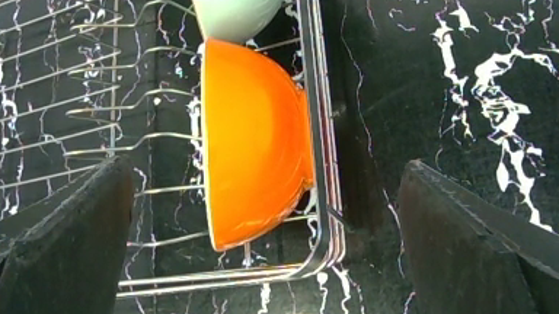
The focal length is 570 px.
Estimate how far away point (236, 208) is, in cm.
28.4
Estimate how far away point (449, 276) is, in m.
0.108
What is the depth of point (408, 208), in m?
0.139
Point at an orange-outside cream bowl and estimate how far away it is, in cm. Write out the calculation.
Location: (255, 112)
Endpoints: (249, 50), (263, 232)
Size in pixels = √((263 − 249)² + (232 − 50)²) = 183 px
Real size ≈ 9.8 cm
Depth = focal length × real size ÷ size in pixels = 570 × 9.8 ÷ 183 = 30.5 cm
